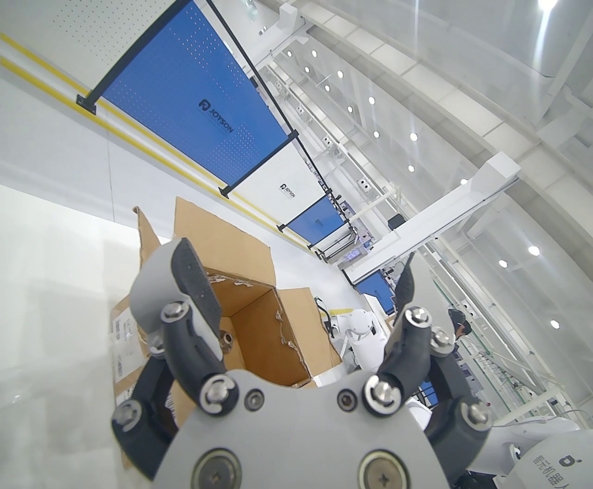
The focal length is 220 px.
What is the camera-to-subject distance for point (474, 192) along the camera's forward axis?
5.900m

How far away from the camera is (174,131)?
6.410 ft

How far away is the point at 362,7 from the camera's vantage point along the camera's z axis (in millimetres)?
7127

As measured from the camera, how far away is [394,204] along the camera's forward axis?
7796 millimetres

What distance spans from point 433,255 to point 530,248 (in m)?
2.602

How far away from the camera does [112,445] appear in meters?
0.265

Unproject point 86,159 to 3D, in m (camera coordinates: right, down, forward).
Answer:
(-1.306, -0.523, 1.261)

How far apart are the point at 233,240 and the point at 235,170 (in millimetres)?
2336

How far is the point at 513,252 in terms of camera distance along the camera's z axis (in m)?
6.400

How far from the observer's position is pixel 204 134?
6.866 ft

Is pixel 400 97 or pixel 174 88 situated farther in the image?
pixel 400 97

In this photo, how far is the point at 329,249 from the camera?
576.1cm

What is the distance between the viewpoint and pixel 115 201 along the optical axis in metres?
1.286

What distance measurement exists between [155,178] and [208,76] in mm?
935

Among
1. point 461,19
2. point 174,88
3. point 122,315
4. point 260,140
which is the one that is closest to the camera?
point 122,315

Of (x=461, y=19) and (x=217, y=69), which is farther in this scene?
(x=461, y=19)

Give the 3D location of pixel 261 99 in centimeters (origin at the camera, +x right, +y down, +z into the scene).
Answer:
(-37.6, -137.4, 204.2)

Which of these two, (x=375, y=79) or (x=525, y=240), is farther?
(x=375, y=79)

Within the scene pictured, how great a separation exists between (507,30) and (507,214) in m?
4.673

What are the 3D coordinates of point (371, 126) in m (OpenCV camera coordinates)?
(2.637, -4.451, 8.196)

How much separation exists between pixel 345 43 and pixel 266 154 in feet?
28.504

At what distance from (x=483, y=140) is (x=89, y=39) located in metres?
7.769

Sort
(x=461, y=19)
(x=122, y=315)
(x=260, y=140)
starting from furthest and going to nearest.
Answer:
(x=461, y=19) > (x=260, y=140) > (x=122, y=315)
